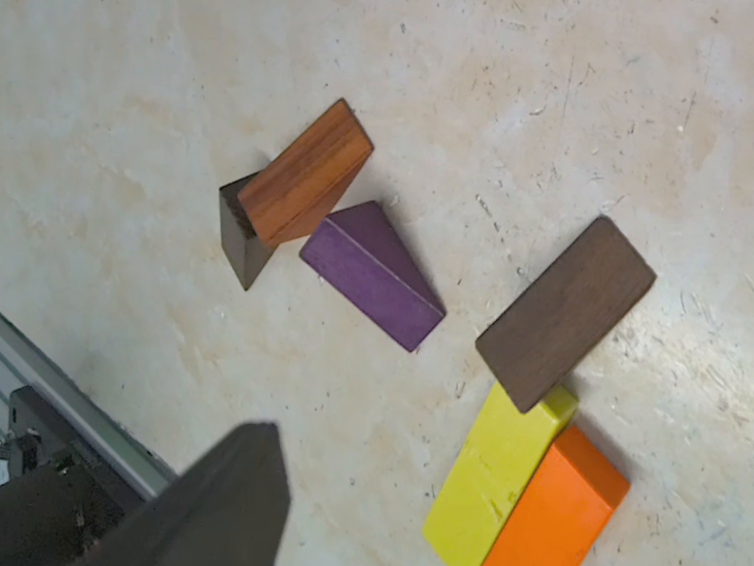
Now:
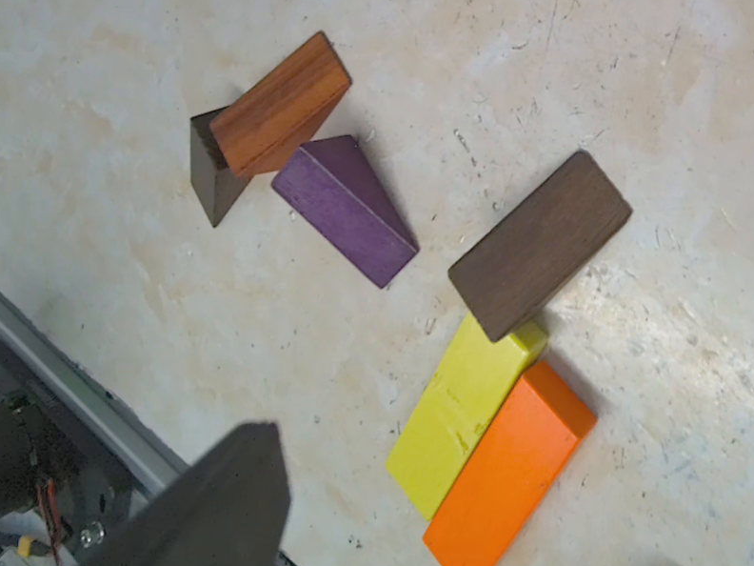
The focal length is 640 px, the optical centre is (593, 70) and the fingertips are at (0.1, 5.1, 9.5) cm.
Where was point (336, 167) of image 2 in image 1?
[361, 236]
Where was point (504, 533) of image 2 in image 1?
out of view
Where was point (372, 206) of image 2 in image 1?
[398, 272]
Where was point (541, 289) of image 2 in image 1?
[568, 357]
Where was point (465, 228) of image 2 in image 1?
[490, 292]
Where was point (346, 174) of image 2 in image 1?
[371, 243]
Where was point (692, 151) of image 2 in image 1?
[714, 217]
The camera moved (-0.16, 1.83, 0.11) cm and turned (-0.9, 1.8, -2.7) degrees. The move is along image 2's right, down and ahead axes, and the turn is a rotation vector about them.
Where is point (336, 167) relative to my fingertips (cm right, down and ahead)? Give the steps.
Same point in image 1: (361, 236)
Lens distortion: small, but non-square pixels can throw off triangulation
Depth by eye ≈ 26.7 cm
Right of the camera ≈ -10.7 cm
Down from the camera ≈ 3.7 cm
Offset = (right, down, depth) - fingertips = (-10.7, 3.7, 26.7) - (0.1, 5.1, 9.5) = (-10.8, -1.4, 17.2) cm
Would closing now pinch that exact spot? no
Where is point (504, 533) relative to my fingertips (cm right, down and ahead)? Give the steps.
Same point in image 1: out of view, so can't triangulate
Depth by eye ≈ 23.7 cm
Right of the camera ≈ -3.3 cm
Down from the camera ≈ 15.9 cm
Offset = (right, down, depth) - fingertips = (-3.3, 15.9, 23.7) - (0.1, 5.1, 9.5) = (-3.4, 10.8, 14.2) cm
Would closing now pinch that exact spot? no
